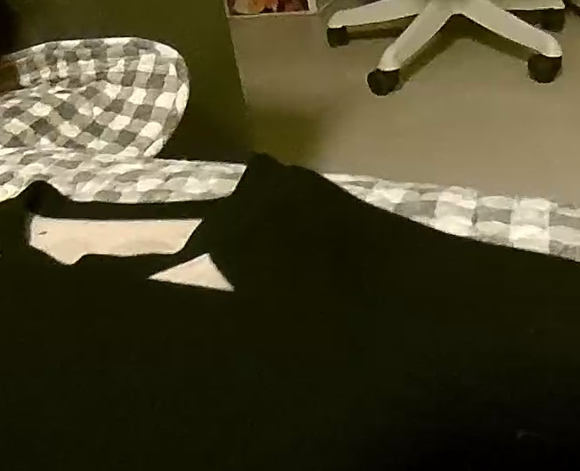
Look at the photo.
With the point at <469, 180> as zero, what's the depth of the point at <386, 100>? Use inches.
10.4 inches.
What's the spatial distance between the point at <101, 284> and the point at <56, 117>? Use inches.
13.1 inches.
Could you work out the distance between the point at <386, 100> and the point at <143, 5>? Use inches.
30.1 inches.
How far does the point at <101, 284> lie from the point of view of this shot? Use inches.
11.0 inches.
How far is the point at <56, 117> from where the picture was taken? Use inches.
22.1 inches.
Give an estimate of the distance between the point at <347, 50> and the point at <469, 180>. Use inches.
25.3 inches.
Which of these two is further from the camera: the point at <143, 5>, the point at <347, 50>?
The point at <347, 50>.
In this picture, how far from the camera is the point at <466, 287>? Use inches.
8.9 inches.
